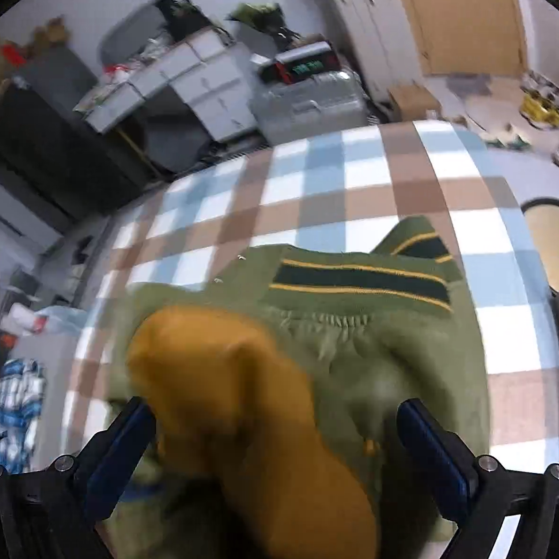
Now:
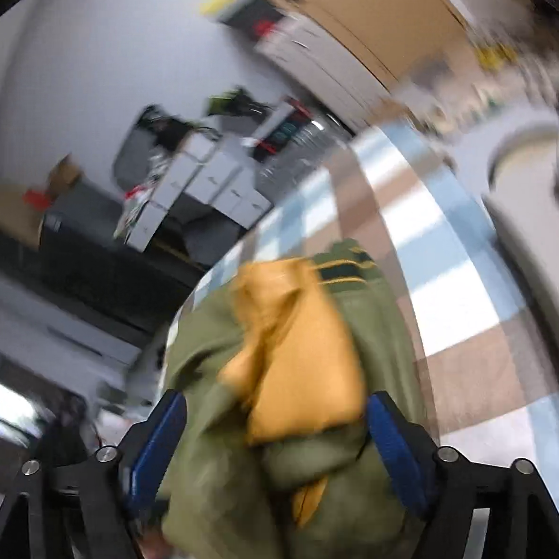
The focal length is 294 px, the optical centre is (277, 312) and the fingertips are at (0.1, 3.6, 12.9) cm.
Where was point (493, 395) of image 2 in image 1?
[524, 423]
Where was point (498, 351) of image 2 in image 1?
[534, 391]
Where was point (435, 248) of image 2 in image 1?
[500, 277]
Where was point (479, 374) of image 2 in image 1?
[518, 403]
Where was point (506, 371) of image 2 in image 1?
[537, 409]
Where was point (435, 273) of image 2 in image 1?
[497, 302]
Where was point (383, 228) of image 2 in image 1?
[450, 225]
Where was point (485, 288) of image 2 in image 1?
[536, 336]
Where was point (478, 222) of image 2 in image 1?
[541, 277]
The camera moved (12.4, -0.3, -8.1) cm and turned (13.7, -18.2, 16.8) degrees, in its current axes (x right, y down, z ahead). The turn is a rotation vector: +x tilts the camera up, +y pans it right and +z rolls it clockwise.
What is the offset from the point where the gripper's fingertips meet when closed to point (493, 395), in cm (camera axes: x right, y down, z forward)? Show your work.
Same point in image 1: (524, 423)
Lens distortion: too large to triangulate
Estimated depth: about 15.3 cm
Right of the camera: about 14.6 cm
Down from the camera: about 5.6 cm
From the fingertips = (right, down, depth) - fingertips = (14.6, 5.6, 15.3) - (0.1, 3.6, 12.9) = (14.5, 2.0, 2.4) cm
Between the fingers? no
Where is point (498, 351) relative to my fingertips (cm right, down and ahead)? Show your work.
Same point in image 1: (534, 391)
Lens distortion: too large to triangulate
Estimated depth: about 16.2 cm
Right of the camera: about 15.5 cm
Down from the camera: about 2.7 cm
From the fingertips = (right, down, depth) - fingertips = (15.5, 2.7, 16.2) - (0.1, 3.6, 12.9) = (15.4, -0.9, 3.3) cm
Between the fingers? no
